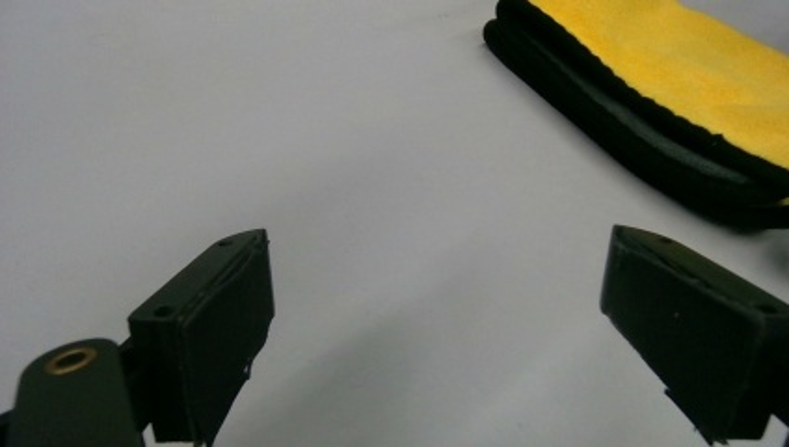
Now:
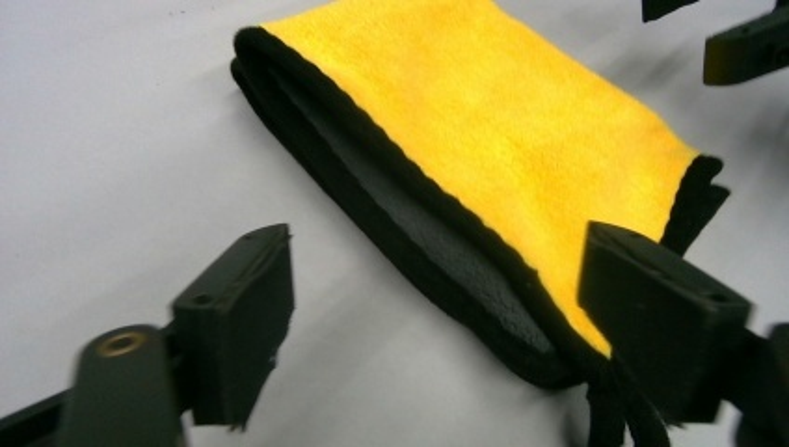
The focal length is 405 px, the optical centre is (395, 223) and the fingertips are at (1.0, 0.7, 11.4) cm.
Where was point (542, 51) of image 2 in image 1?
[718, 30]
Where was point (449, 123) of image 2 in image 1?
[644, 62]
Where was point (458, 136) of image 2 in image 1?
[652, 69]
